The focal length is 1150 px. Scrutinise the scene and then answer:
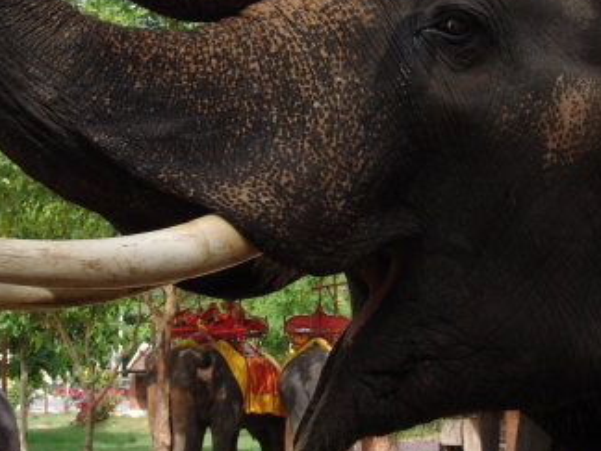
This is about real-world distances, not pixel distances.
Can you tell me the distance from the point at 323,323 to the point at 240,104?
15145 mm

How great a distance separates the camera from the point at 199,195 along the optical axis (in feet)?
4.75

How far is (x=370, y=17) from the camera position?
157 centimetres

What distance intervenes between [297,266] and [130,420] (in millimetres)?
51177

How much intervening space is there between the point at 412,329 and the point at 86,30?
0.58m

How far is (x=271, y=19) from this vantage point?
1557 millimetres

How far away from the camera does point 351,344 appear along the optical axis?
5.17 ft

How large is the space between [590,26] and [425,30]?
9.3 inches

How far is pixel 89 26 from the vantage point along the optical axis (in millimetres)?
1520

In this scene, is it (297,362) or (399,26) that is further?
(297,362)

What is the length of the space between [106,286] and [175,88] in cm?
28

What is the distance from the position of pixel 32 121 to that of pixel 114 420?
48.2m

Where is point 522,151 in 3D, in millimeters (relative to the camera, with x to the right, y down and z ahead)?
(297, -99, 1526)

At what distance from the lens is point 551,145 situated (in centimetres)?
152

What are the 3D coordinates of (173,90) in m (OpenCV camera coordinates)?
(-0.16, -0.18, 1.50)

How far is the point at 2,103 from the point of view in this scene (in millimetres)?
1465

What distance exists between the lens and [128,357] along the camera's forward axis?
981 inches

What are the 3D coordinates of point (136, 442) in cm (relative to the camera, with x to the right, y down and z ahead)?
(-463, 613, 3356)

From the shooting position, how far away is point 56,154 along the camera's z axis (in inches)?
58.3

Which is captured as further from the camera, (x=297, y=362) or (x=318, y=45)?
(x=297, y=362)
